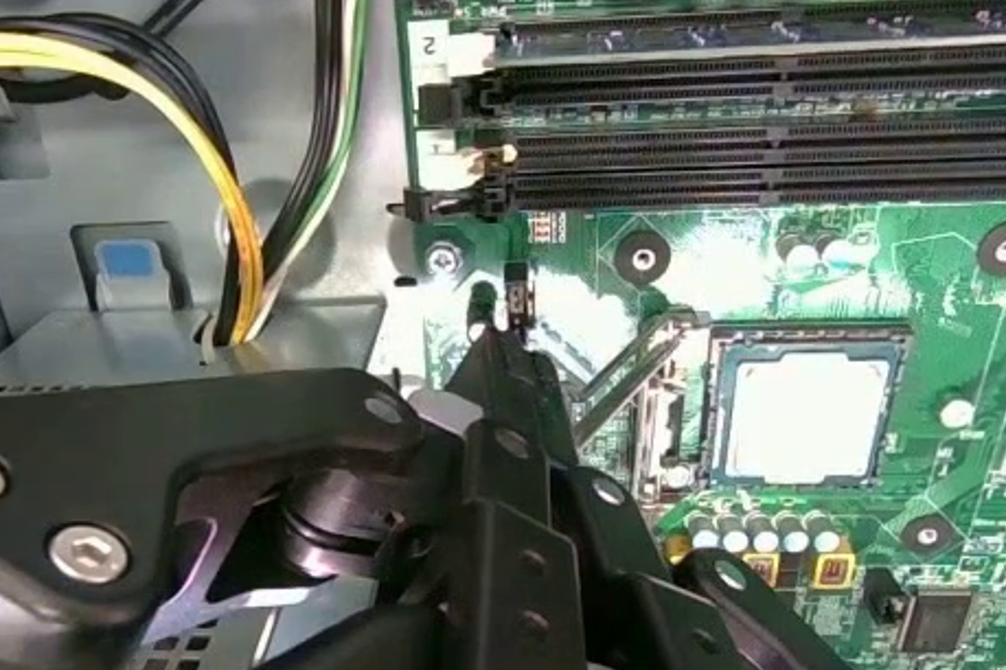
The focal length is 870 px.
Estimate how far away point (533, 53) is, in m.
0.147
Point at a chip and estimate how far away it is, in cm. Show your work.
Location: (934, 625)
Edges: (904, 622), (965, 622)
Span in pixels = 965 - 904 = 61 px
True span: about 1.6 cm
Distance = focal length * true span / span in pixels = 870 * 1.6 / 61 = 22.8 cm
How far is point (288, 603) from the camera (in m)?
0.108
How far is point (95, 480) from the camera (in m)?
0.079
